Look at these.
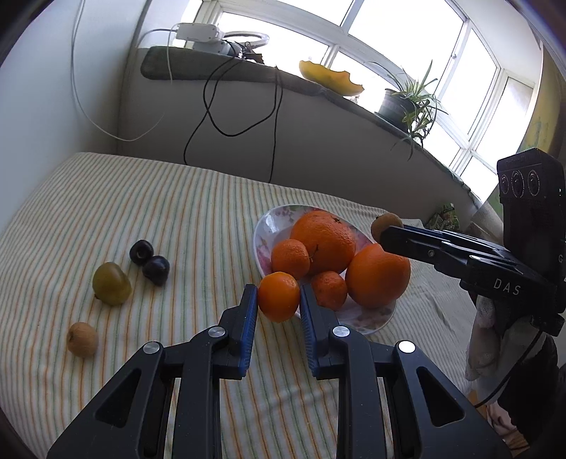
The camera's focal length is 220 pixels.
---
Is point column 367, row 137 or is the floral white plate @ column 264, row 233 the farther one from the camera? point column 367, row 137
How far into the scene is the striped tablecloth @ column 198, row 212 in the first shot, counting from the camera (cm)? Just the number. 24.3
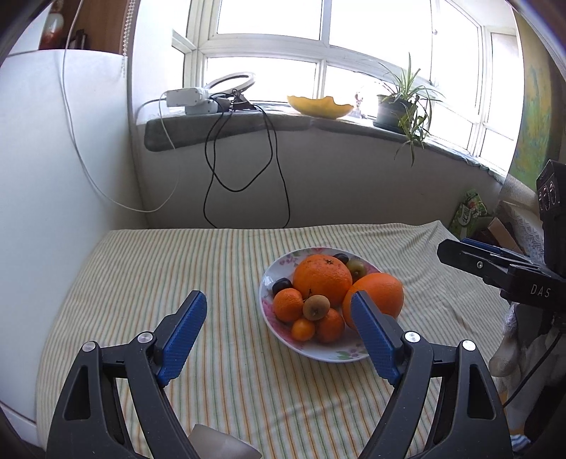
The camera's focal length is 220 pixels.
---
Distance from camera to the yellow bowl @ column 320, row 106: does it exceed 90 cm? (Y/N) N.
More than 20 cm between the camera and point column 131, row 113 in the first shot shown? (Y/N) Y.
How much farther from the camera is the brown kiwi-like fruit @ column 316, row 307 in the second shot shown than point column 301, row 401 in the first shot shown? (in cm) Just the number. 7.1
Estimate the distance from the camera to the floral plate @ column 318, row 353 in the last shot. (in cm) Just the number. 18.7
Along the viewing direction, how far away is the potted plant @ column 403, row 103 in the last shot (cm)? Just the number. 44.3
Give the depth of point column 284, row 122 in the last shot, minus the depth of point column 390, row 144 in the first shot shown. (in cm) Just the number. -7.0
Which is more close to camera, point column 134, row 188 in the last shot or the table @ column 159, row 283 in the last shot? table @ column 159, row 283 in the last shot
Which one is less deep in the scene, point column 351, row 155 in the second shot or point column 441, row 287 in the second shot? point column 441, row 287 in the second shot
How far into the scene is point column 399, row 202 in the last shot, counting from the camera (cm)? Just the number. 63.3
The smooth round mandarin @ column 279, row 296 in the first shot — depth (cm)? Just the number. 10.8
